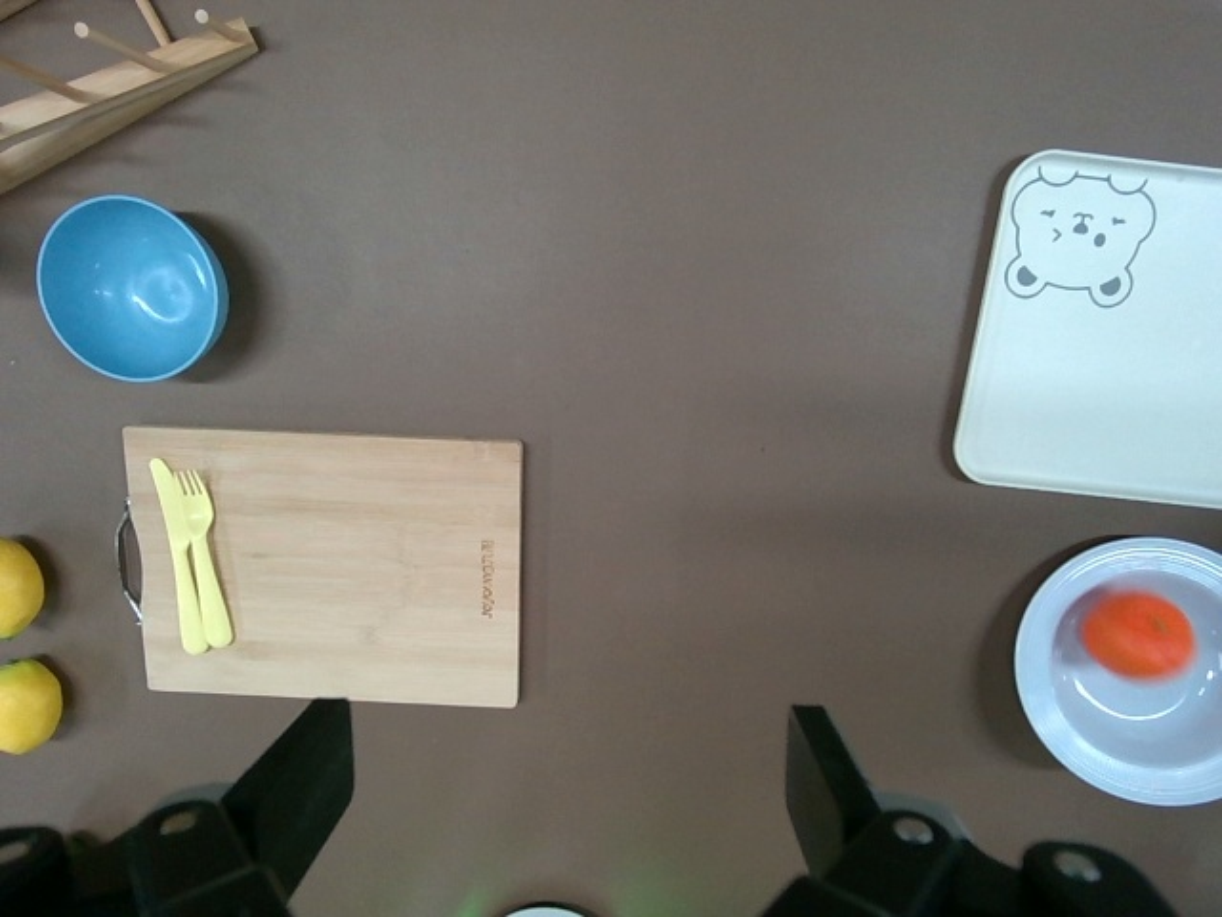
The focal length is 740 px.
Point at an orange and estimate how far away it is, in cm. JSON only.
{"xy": [1135, 631], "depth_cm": 61.4}
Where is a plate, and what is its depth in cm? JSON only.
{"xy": [1142, 740], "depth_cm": 66.5}
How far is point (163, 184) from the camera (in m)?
0.58
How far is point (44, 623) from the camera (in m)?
0.65
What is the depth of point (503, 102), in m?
0.57
